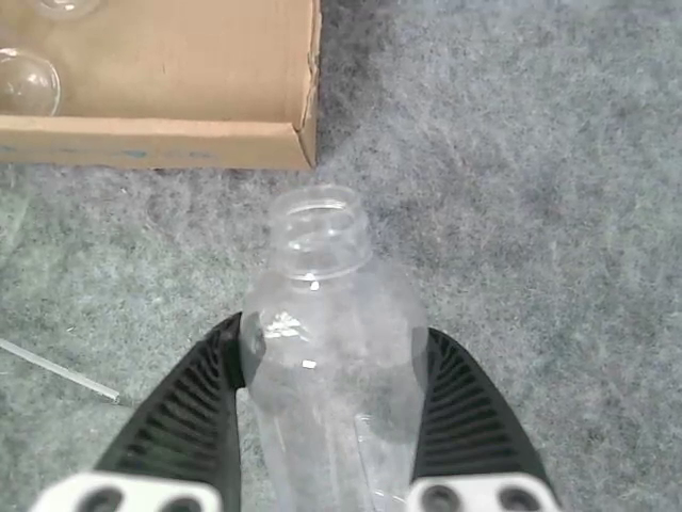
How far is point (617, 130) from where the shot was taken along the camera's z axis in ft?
0.629

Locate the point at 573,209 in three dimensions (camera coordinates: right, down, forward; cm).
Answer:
(8.9, -1.9, 19.2)

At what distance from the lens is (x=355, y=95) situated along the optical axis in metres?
0.197

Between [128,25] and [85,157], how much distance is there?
0.204 ft

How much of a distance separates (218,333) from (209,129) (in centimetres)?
6.3

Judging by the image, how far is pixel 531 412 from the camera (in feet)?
0.626

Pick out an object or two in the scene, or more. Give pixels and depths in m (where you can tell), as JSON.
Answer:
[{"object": "dip tube", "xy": [59, 371], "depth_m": 0.199}, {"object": "cardboard box", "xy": [150, 142], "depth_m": 0.157}, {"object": "uncapped clear bottle", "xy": [321, 309]}]

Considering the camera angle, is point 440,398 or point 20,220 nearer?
point 440,398

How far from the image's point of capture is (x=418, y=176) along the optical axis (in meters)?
0.196

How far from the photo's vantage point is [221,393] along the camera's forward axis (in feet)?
0.343

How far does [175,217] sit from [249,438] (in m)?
0.095

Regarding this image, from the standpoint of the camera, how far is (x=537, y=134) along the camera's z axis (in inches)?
7.61

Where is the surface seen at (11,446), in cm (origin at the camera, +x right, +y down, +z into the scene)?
(-14.2, 7.9, 19.9)

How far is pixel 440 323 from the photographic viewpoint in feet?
0.638

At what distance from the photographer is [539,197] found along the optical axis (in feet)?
0.633

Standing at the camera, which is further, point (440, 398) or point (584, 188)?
point (584, 188)

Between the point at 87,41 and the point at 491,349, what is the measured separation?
0.210m
